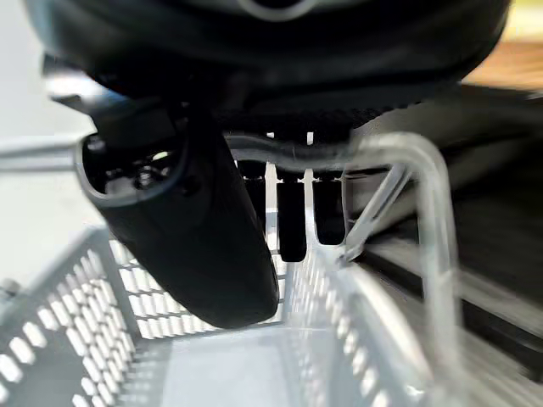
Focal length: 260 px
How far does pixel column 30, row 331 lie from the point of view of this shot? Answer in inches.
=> 8.3 in
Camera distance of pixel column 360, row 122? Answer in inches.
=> 3.2 in
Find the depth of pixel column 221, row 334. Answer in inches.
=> 15.9 in
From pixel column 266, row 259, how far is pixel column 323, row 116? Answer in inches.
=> 1.8 in
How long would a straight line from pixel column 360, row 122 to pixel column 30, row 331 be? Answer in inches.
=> 11.6 in
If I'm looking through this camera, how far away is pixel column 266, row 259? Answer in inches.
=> 3.1 in
